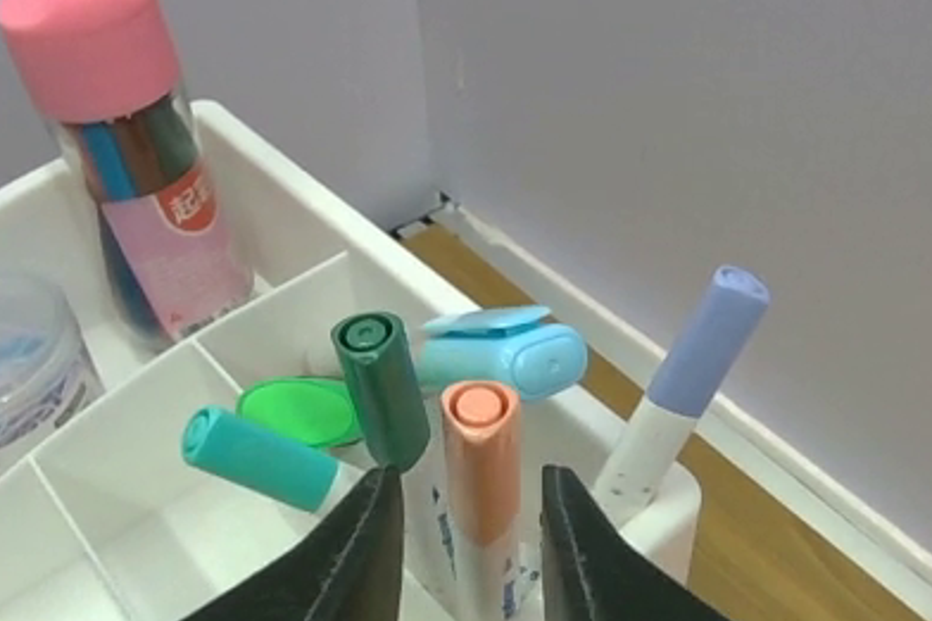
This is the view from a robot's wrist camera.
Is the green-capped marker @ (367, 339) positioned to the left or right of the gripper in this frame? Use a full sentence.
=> To bring the tool in line with the green-capped marker @ (367, 339), nudge it left.
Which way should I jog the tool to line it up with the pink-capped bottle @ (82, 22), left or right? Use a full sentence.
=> The lateral correction needed for the pink-capped bottle @ (82, 22) is to the left.
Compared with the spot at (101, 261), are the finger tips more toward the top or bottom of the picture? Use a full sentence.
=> The finger tips are closer to the bottom edge than the spot at (101, 261).
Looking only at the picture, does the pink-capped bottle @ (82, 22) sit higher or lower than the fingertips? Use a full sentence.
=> The pink-capped bottle @ (82, 22) is higher in the picture.
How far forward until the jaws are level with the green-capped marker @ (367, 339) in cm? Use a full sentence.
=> Measured along the approach axis, the fingertips are short of the green-capped marker @ (367, 339) by 2.8 centimetres.
